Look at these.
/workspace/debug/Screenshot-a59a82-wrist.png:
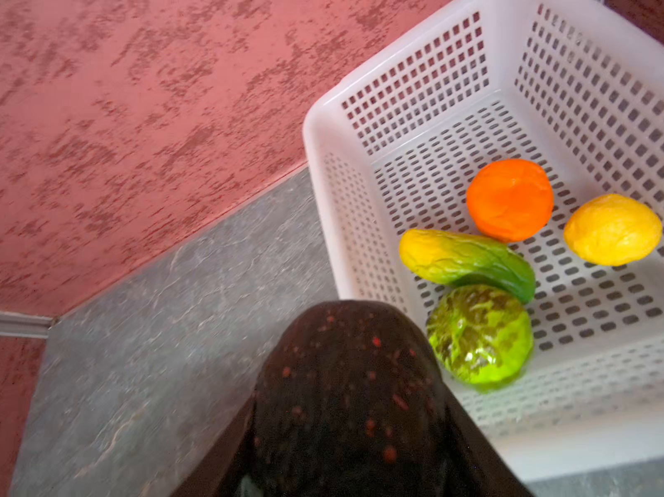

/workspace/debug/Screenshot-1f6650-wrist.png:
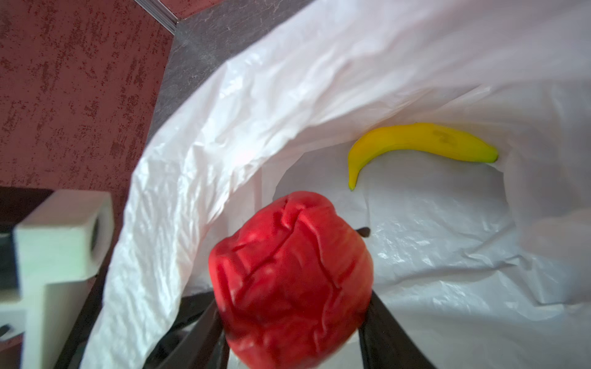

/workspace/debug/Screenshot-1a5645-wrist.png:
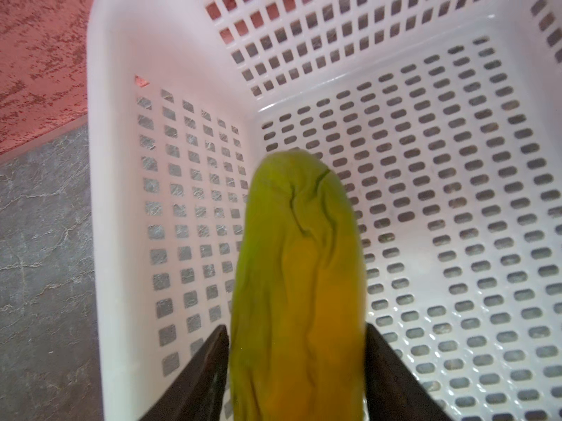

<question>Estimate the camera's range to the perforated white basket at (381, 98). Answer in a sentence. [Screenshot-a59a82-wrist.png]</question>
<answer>It's roughly 32.6 centimeters from the lens.</answer>
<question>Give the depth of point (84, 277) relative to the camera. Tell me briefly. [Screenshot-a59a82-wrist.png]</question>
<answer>Approximately 62.4 centimeters.</answer>
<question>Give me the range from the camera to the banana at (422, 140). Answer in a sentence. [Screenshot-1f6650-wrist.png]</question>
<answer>The banana at (422, 140) sits about 23.8 centimeters away.</answer>
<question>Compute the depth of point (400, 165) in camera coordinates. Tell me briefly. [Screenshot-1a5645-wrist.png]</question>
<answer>Depth: 15.9 centimeters.</answer>
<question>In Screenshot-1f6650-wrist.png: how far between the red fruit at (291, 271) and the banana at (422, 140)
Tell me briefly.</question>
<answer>Approximately 23.7 centimeters.</answer>
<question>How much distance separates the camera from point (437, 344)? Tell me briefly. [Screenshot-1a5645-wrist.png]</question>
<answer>Depth: 14.2 centimeters.</answer>
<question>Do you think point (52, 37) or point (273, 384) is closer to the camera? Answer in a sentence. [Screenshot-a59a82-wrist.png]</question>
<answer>Point (273, 384) sits closer.</answer>
